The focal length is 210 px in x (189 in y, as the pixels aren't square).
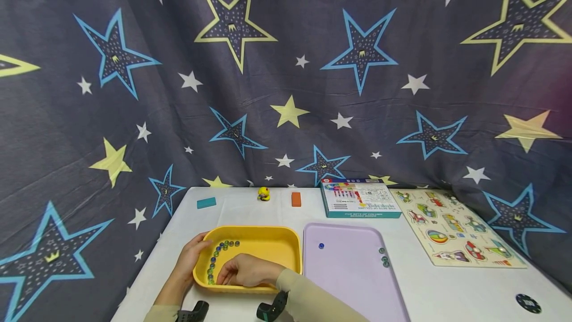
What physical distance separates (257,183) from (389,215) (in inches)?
17.41

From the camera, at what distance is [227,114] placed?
0.592 metres

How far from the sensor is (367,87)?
0.541 m

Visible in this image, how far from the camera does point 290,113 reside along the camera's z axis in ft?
1.993

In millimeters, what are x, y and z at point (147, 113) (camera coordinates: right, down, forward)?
(-353, -142, 564)

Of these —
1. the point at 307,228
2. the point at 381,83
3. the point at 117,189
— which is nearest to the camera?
the point at 117,189

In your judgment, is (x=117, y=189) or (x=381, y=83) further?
(x=381, y=83)

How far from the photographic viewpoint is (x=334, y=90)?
0.526 m

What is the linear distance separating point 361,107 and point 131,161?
1.937 ft

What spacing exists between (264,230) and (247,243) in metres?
0.067

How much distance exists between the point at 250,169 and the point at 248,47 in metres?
0.402

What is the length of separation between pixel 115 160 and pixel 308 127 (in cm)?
48.7

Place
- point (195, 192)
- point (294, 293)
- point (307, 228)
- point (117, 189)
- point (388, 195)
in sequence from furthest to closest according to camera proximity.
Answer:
point (195, 192) → point (388, 195) → point (307, 228) → point (117, 189) → point (294, 293)

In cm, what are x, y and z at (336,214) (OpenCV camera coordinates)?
(17.9, 18.2, 64.6)

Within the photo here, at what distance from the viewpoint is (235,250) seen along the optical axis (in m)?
0.567

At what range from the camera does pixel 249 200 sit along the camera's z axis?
0.721m

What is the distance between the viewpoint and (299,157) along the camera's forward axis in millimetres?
690

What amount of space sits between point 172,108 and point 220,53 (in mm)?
237

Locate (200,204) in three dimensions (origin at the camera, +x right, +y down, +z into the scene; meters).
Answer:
(-0.264, 0.163, 0.709)

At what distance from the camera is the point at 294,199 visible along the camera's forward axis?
71.2 cm

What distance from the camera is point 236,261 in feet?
1.493

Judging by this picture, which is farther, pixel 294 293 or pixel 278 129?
pixel 278 129
